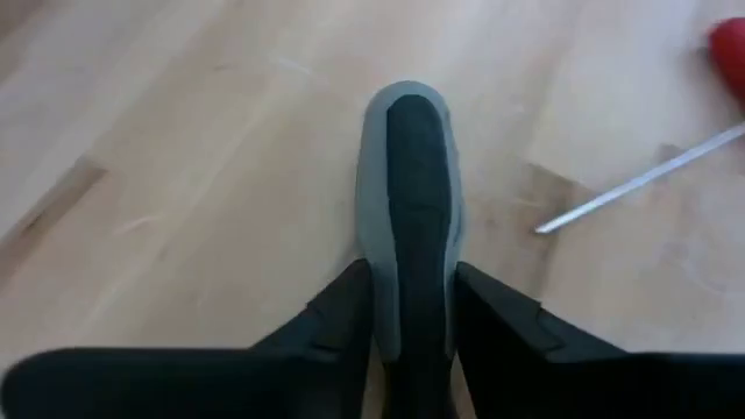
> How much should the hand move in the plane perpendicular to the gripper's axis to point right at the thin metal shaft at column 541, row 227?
right 4 cm, up 1 cm
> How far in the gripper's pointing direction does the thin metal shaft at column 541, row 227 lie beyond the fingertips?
1 cm
